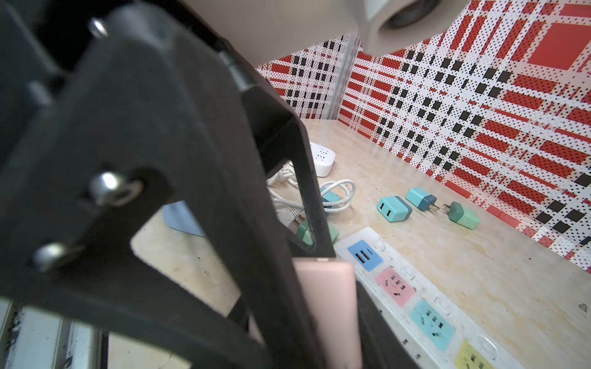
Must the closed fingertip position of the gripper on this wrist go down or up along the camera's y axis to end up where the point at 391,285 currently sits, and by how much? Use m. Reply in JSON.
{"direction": "down", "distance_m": 0.058}

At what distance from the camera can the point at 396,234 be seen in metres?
0.350

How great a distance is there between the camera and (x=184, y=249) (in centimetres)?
23.2

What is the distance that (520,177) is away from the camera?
0.506 m

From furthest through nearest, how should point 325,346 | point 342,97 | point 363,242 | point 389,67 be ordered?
point 342,97 → point 389,67 → point 363,242 → point 325,346

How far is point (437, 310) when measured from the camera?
21.4 centimetres

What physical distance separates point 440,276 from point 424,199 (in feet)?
0.544

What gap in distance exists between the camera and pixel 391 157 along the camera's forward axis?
0.655 meters

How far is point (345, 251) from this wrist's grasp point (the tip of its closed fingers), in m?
0.167

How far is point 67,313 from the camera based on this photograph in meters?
0.044

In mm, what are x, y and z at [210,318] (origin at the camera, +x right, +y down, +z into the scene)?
(-24, 35, 55)

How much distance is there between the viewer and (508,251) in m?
0.391

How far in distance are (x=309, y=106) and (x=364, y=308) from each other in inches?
32.60

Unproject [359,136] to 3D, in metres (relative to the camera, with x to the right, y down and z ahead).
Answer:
(0.219, -0.145, 0.751)

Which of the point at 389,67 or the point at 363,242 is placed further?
the point at 389,67

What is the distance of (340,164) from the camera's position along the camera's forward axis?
0.521 meters

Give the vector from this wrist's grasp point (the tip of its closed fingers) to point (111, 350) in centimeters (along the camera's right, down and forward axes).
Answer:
(-13.9, 6.8, 5.9)

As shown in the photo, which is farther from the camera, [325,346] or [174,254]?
[174,254]

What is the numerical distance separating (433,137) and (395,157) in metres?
0.125

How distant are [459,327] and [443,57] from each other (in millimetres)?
651

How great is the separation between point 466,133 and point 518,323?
1.535ft

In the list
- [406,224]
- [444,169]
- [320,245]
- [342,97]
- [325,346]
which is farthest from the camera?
[342,97]

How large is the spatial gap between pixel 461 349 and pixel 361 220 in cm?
19.1

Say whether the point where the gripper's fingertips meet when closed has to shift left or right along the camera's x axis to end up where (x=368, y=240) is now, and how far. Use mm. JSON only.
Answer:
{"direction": "right", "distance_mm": 92}

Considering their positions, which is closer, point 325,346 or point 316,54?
point 325,346

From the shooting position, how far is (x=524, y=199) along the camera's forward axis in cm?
50.5

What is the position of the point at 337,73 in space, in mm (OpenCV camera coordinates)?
(154, -400, 827)
